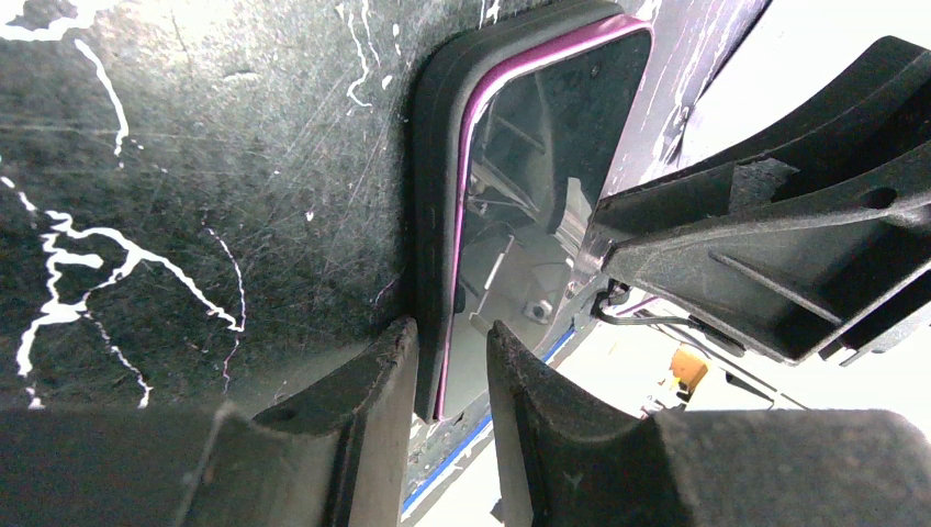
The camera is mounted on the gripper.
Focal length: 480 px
How much farther forward along the gripper's axis is the phone than the fingertips? -> ~0.5 in.
Measure the sideways offset of the phone from the jaws. -> 0.7 in right.
